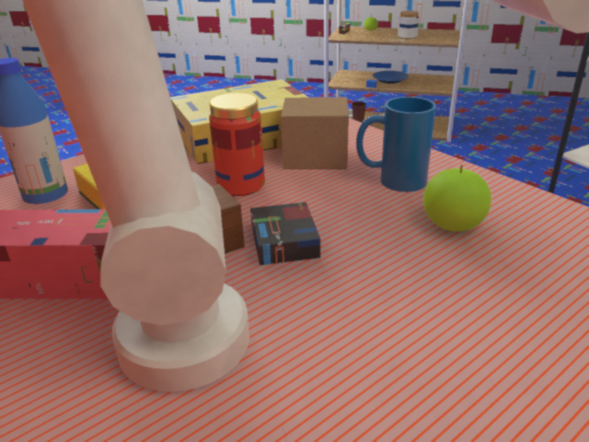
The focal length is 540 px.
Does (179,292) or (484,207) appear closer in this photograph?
(179,292)

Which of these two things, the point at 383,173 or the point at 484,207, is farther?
the point at 383,173

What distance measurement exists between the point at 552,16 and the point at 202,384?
14.99 inches

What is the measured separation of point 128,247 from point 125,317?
0.413 feet

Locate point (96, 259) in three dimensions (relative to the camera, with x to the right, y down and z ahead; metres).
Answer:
(-0.196, 0.038, 0.533)

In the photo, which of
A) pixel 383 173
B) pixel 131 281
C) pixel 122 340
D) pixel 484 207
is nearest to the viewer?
pixel 131 281

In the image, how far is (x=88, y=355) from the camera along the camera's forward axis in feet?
1.613

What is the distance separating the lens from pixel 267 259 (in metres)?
0.599

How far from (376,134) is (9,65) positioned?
55.1 centimetres

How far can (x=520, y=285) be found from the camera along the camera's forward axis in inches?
22.04

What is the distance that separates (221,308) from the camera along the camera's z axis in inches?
19.25

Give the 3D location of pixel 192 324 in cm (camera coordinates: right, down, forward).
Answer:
(-8.5, 8.6, 45.0)

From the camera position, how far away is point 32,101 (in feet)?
2.245

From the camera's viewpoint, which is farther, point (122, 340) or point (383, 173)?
point (383, 173)

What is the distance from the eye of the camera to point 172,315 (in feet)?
1.377

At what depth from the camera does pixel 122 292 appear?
401mm

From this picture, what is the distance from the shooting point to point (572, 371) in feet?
1.509

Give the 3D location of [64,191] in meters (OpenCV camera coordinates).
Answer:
(-0.323, -0.041, 0.759)

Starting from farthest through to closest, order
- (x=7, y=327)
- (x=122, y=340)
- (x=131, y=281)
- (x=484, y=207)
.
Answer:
1. (x=484, y=207)
2. (x=7, y=327)
3. (x=122, y=340)
4. (x=131, y=281)

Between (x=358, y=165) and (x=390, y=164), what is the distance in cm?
9.3

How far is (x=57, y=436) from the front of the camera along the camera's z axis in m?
0.419

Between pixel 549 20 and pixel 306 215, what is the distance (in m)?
0.340

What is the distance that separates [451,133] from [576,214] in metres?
1.858
